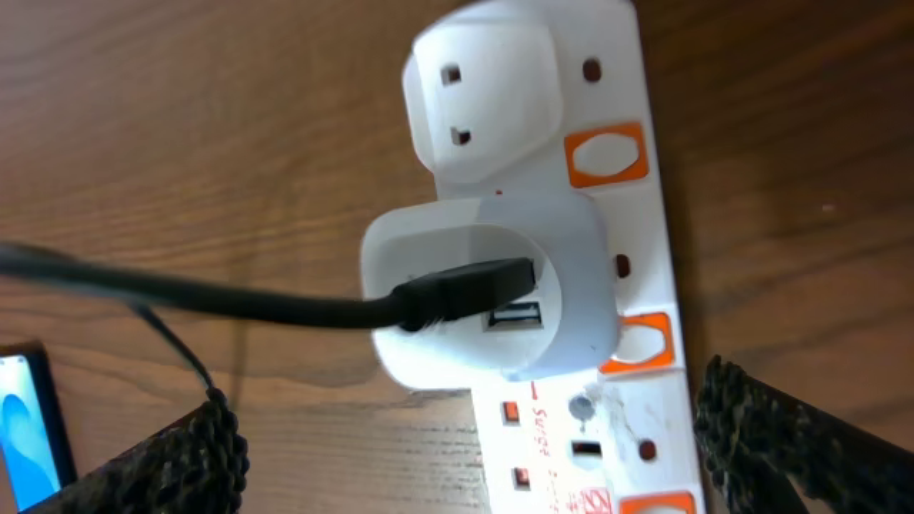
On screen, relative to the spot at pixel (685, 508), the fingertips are higher.
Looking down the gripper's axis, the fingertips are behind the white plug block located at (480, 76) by 7 cm.
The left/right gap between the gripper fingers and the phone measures 28 cm left.
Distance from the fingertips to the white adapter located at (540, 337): 3 cm.
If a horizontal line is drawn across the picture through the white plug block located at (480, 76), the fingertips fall below it.
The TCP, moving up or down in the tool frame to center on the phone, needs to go 19 cm down.
